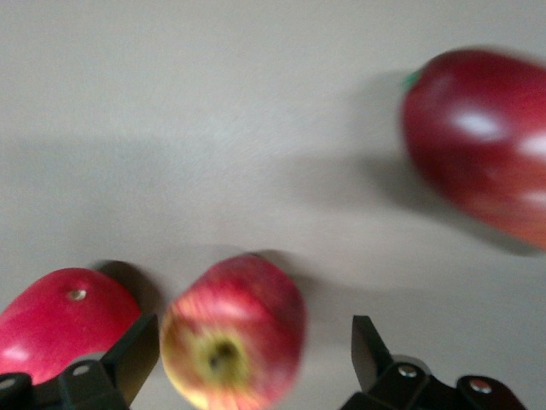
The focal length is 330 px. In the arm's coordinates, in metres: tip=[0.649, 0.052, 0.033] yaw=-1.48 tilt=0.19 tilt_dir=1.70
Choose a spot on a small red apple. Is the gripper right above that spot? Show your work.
Small red apple: at (231, 331)
Where the gripper would land: (254, 333)
Error right in the image ≈ -0.004 m
Error up in the image ≈ 0.013 m
Image right, in the arm's axes = (cos(yaw), sin(yaw)) = (cos(-1.48), sin(-1.48)) = (0.091, -0.996)
Image up, in the arm's axes = (-sin(yaw), cos(yaw)) = (0.996, 0.091)
Move = error right × image right + error up × image up = -0.004 × (0.091, -0.996) + 0.013 × (0.996, 0.091) = (0.013, 0.005) m
New position = tip + move = (0.649, 0.052) + (0.013, 0.005) = (0.662, 0.057) m
Length of the move = √(0.013² + 0.005²) = 0.014 m
Lined up (within 0.02 m)? 0.014 < 0.02, so yes
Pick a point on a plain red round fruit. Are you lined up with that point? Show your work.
Plain red round fruit: at (60, 313)
Where the gripper would land: (254, 333)
Error right in the image ≈ -0.094 m
Error up in the image ≈ 0.014 m
Image right, in the arm's axes = (cos(yaw), sin(yaw)) = (cos(-1.48), sin(-1.48)) = (0.091, -0.996)
Image up, in the arm's axes = (-sin(yaw), cos(yaw)) = (0.996, 0.091)
Move = error right × image right + error up × image up = -0.094 × (0.091, -0.996) + 0.014 × (0.996, 0.091) = (0.005, 0.095) m
New position = tip + move = (0.649, 0.052) + (0.005, 0.095) = (0.654, 0.147) m
Length of the move = √(0.005² + 0.095²) = 0.095 m
Lined up (within 0.02 m)? 0.095 ≥ 0.02, so no
